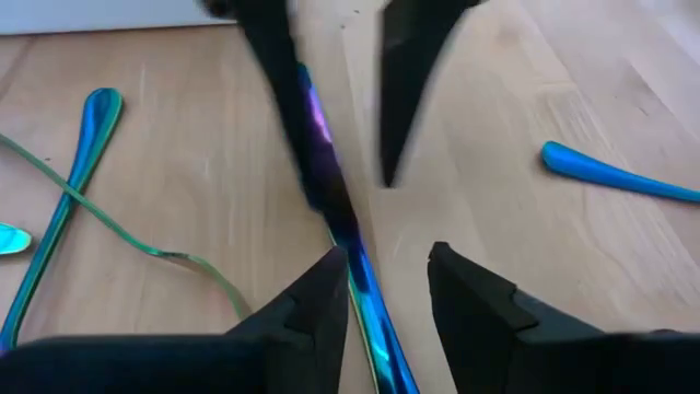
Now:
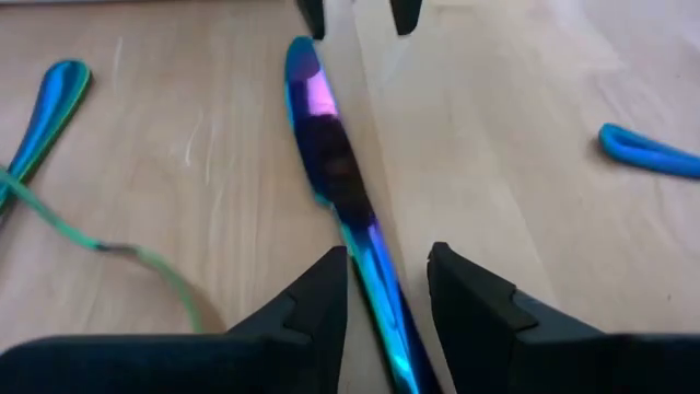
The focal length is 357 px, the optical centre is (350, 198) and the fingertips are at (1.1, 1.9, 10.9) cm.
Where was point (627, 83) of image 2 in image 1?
[572, 103]
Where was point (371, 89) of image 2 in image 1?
[357, 113]
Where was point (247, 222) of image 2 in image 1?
[256, 227]
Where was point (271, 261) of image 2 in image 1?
[276, 258]
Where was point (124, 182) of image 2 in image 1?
[157, 193]
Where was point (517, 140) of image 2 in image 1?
[475, 156]
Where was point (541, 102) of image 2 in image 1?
[498, 121]
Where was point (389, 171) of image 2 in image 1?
[370, 184]
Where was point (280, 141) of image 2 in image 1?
[281, 157]
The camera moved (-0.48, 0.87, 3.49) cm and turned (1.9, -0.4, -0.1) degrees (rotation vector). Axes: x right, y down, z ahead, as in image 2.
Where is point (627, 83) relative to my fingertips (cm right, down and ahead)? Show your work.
In image 1: (572, 103)
Lens distortion: small
With the camera's turn undone = (572, 103) rotated by (-1.9, 0.4, 0.1) degrees = (574, 116)
Parallax in x = 574 - 627 = -53 px
Pixels from centre = 574 - 350 = 224 px
Depth = (focal length × move right - pixels from centre × move ahead) / parallax = (357 × (-0.48) - 224 × 3.49) / (-53) = (-171.36 - 781.76) / (-53) = -953.12 / (-53) = 18.0 cm
Right of the camera = (x - centre x) × depth / focal length = (627 - 350) × 18.0 / 357 = 14.0 cm
Down from the camera = (y - centre y) × depth / focal length = (83 - 198) × 18.0 / 357 = -5.8 cm
Offset = (right, down, depth) - fingertips = (14.0, -5.8, 18.0) - (1.1, 1.9, 10.9) = (12.9, -7.7, 7.1) cm
Between the fingers? no
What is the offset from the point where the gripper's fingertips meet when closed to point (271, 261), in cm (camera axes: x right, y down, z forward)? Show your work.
In image 1: (276, 258)
Lens distortion: small
With the camera's turn undone = (276, 258) rotated by (-1.9, 0.4, 0.1) degrees = (278, 270)
Parallax in y = 270 - 261 = 9 px, too small to triangulate
Depth ≈ 11.5 cm
Right of the camera = (x - centre x) × depth / focal length = (271 - 350) × 11.5 / 357 = -2.5 cm
Down from the camera = (y - centre y) × depth / focal length = (261 - 198) × 11.5 / 357 = 2.0 cm
Offset = (right, down, depth) - fingertips = (-2.5, 2.0, 11.5) - (1.1, 1.9, 10.9) = (-3.6, 0.1, 0.6) cm
Between the fingers? maybe
